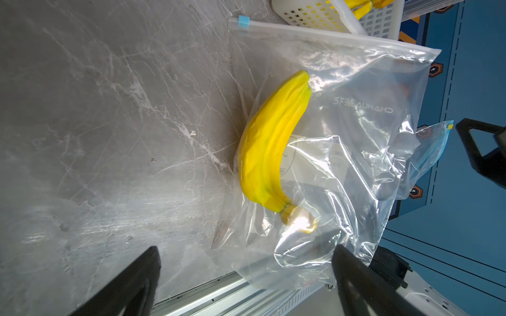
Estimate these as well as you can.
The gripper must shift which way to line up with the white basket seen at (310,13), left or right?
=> Right.
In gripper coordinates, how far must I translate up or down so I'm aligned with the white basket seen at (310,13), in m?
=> In the gripper's own frame, the vertical correction needed to align with the white basket seen at (310,13) is 0.139 m up.
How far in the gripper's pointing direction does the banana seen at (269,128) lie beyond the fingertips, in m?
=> Roughly 0.131 m ahead of the tips.
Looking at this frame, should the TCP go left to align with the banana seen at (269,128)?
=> no
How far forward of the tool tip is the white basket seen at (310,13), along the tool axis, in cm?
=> The white basket seen at (310,13) is 23.0 cm ahead.
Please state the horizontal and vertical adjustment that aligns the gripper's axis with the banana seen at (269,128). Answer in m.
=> To center the banana seen at (269,128) on the tool axis, the gripper moves 0.025 m right and 0.022 m up.
